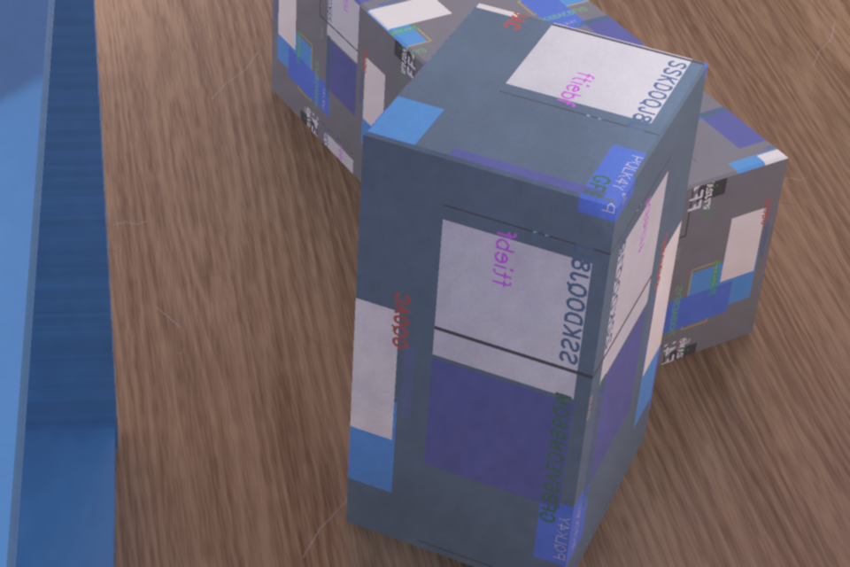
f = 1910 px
[request] Determine whether the box at <514, 286> is located at a distance greater than 300 mm from the camera.
[reply] yes
[request] How far apart are the box at <514, 286> and pixel <592, 348> in real space, point to point?
[reply] About 24 mm apart.
[request] From this vantage point, how far off is pixel <592, 348>?
[reply] About 465 mm from the camera.
[request] Tell me the distance from the viewpoint to pixel <399, 263>.
[reply] Around 475 mm.
[request] Quick one: depth of pixel <616, 564>?
[reply] About 530 mm from the camera.
